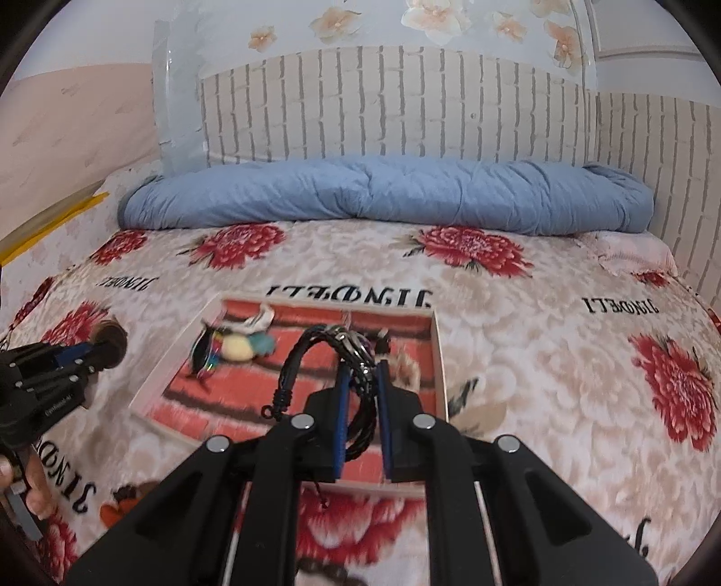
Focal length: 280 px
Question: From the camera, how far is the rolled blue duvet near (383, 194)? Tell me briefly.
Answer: From the viewpoint of this photo, the rolled blue duvet near (383, 194) is 69.8 centimeters away.

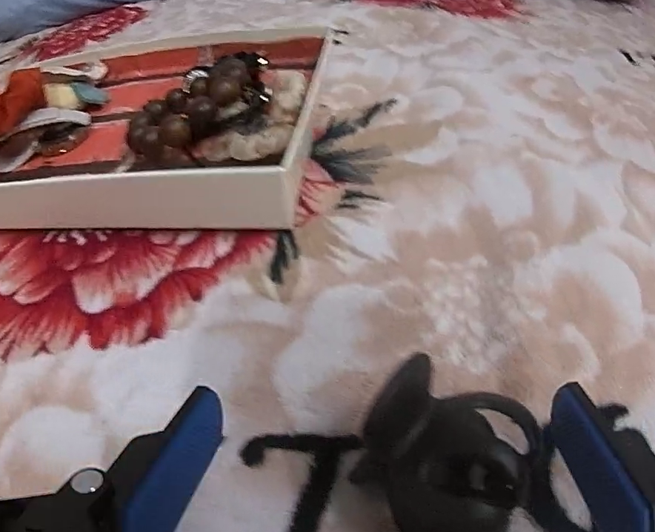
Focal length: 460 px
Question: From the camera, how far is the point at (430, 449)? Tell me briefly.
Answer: From the viewpoint of this photo, the point at (430, 449) is 10.6 centimeters away.

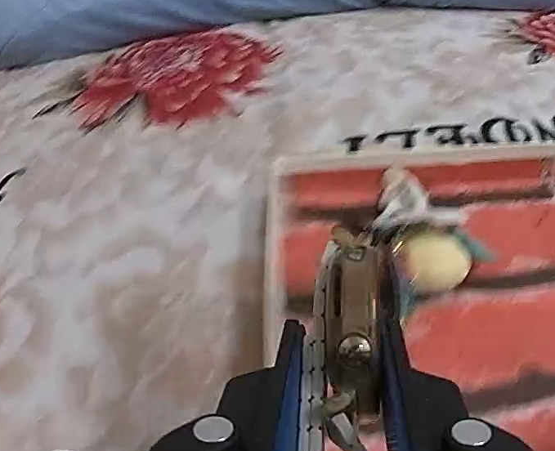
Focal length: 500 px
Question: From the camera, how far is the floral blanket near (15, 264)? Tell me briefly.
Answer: From the viewpoint of this photo, the floral blanket near (15, 264) is 34.6 centimeters away.

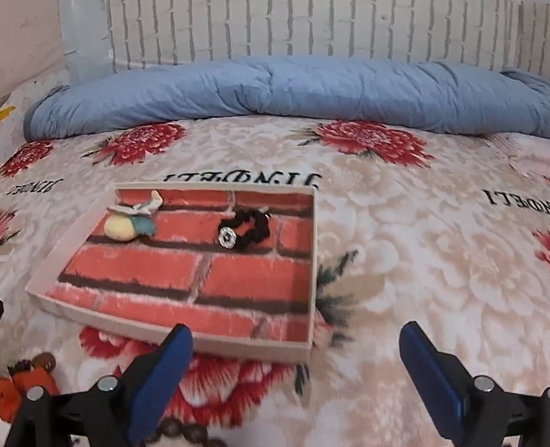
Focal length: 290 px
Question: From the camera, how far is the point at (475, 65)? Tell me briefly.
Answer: From the viewpoint of this photo, the point at (475, 65) is 88.2 centimeters away.

